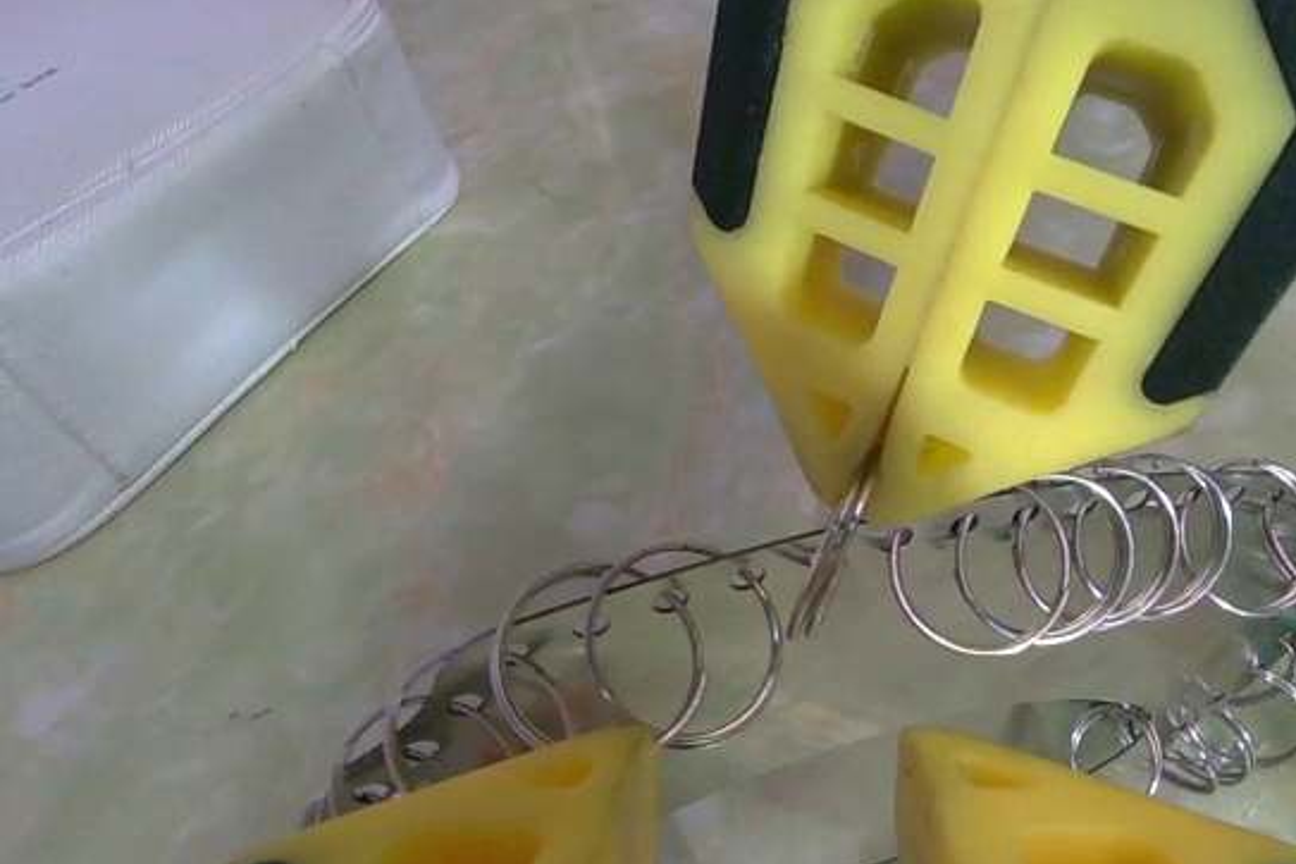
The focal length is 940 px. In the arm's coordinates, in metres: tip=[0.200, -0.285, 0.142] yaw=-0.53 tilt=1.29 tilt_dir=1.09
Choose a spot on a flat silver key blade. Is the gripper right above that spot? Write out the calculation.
Flat silver key blade: at (786, 834)
Spot straight below the gripper: below the image
Gap right in the image ~ -0.018 m
Gap up in the image ~ 0.036 m
Image right, in the arm's axes = (cos(yaw), sin(yaw)) = (cos(-0.53), sin(-0.53)) = (0.863, -0.506)
Image up, in the arm's axes = (-sin(yaw), cos(yaw)) = (0.506, 0.863)
Move = gap right * image right + gap up * image up = -0.018 * (0.863, -0.506) + 0.036 * (0.506, 0.863) = (0.003, 0.040) m
New position = tip + move = (0.200, -0.285) + (0.003, 0.040) = (0.203, -0.245) m
Length of the move = sqrt(0.003**2 + 0.040**2) = 0.040 m
Lined up (within 0.02 m)? 0.040 >= 0.02, so no
